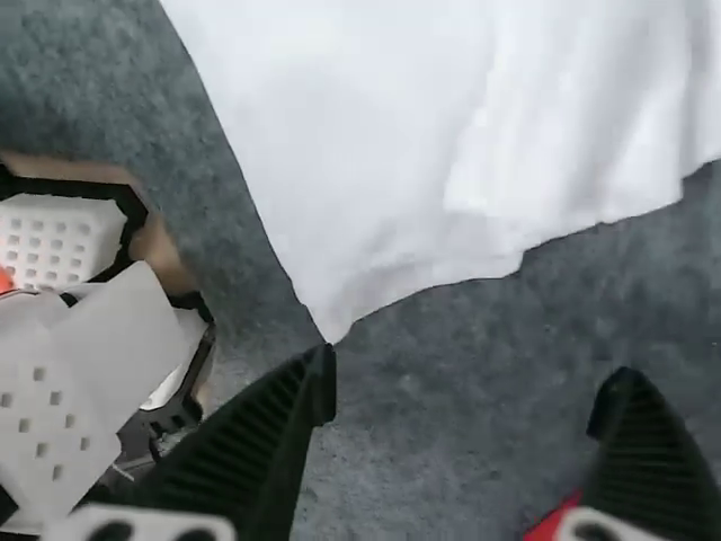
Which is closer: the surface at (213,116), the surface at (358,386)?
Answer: surface at (213,116)
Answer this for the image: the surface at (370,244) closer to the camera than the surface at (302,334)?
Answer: yes
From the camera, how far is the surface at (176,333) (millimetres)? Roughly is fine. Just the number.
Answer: 206
